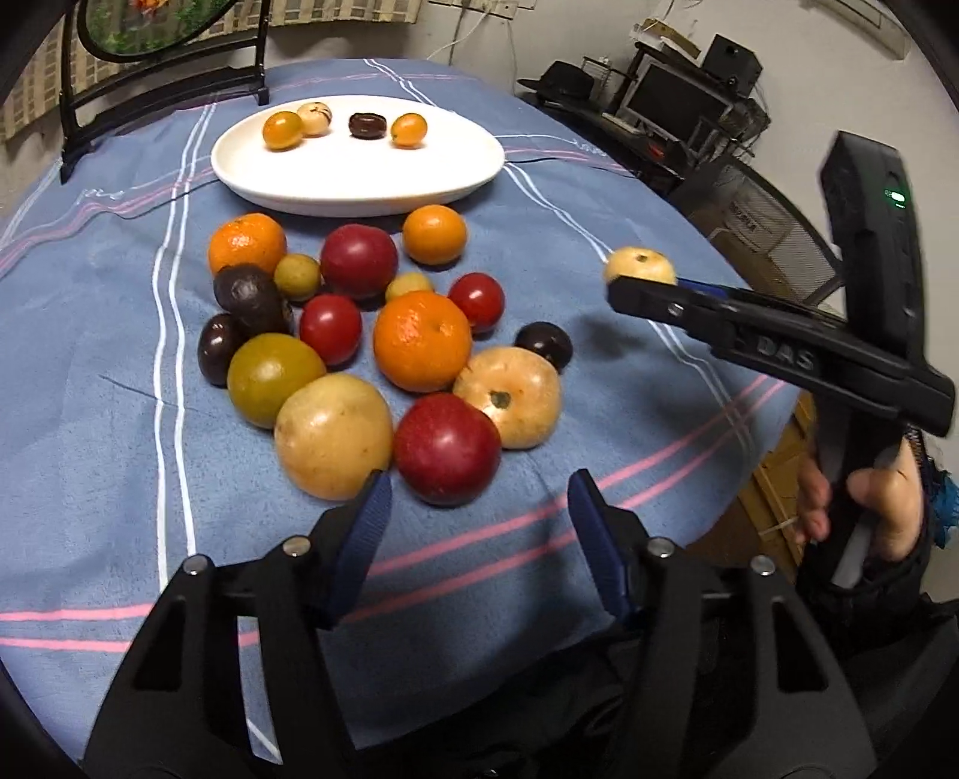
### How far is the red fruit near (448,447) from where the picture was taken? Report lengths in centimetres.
11.6 centimetres.

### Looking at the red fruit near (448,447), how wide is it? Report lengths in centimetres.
3.7 centimetres.

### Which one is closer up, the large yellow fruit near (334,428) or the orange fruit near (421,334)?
The large yellow fruit.

